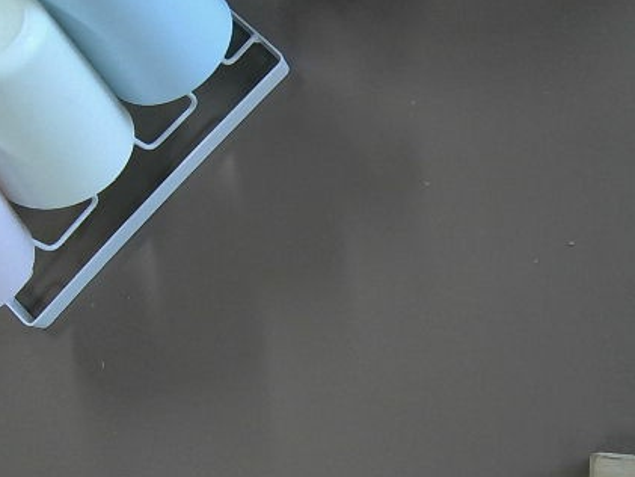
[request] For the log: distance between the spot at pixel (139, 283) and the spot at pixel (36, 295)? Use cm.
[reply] 6.7
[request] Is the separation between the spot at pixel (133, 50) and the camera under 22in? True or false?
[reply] True
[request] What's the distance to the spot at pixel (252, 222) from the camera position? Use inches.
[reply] 17.2
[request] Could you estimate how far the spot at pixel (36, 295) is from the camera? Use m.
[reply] 0.456
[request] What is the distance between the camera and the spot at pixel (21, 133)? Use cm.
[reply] 32.4
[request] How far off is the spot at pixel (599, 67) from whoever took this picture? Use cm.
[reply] 41.0
